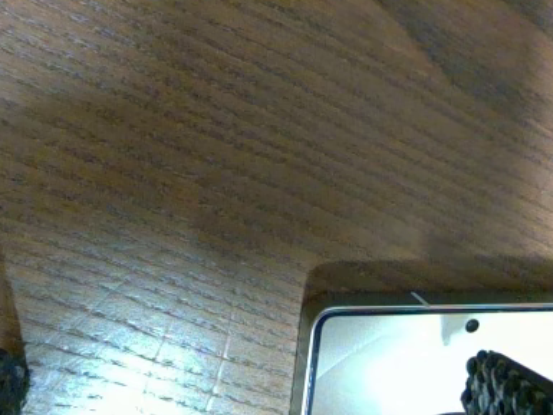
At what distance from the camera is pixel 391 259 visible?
0.365ft

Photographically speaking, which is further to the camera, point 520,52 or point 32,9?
point 520,52

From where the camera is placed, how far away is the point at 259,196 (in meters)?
0.099

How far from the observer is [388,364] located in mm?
107

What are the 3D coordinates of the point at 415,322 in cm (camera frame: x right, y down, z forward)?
(3.1, 2.6, 10.5)

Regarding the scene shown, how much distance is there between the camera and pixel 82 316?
0.095 meters

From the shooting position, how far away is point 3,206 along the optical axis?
0.086 m

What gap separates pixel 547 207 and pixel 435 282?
3.4cm

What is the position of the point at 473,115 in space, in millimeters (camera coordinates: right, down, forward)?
(44, -21, 108)

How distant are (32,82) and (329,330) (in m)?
0.077

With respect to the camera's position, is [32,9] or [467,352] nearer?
[32,9]

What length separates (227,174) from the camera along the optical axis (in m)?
0.096

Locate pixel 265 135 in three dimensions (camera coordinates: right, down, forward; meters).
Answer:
(-0.003, -0.015, 0.096)

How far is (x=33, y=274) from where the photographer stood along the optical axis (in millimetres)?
90

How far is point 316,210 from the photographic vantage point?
0.103 meters

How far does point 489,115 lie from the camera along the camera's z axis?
0.109 meters

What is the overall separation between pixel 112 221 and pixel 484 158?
0.278 ft

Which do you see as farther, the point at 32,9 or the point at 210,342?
the point at 210,342

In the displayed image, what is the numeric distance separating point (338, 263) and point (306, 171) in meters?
0.023

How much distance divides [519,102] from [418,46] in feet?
0.096

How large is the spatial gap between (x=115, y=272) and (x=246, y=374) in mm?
39
